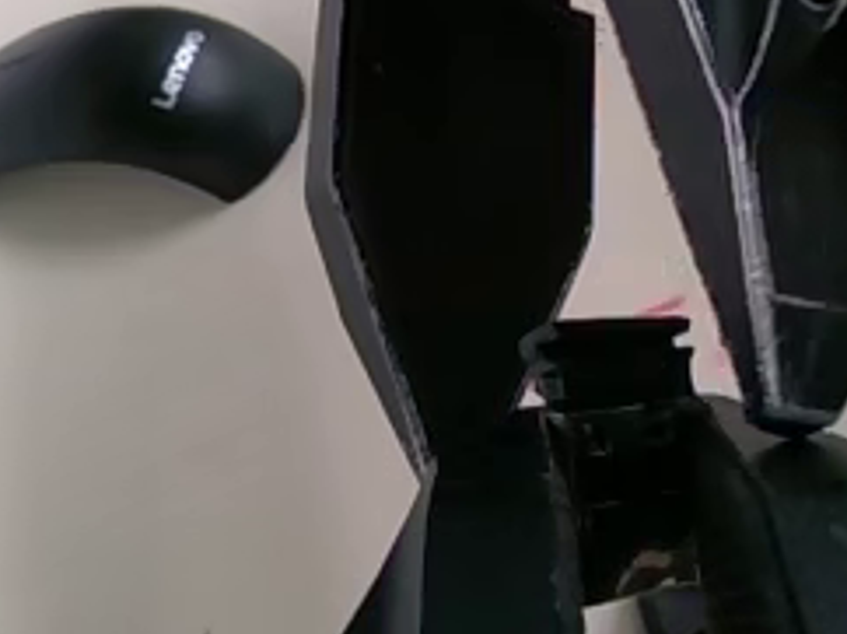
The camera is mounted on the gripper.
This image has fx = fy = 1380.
Prompt: Length of the tiny black receiver (longest side) in centimetres?
Response: Roughly 1.2 cm.

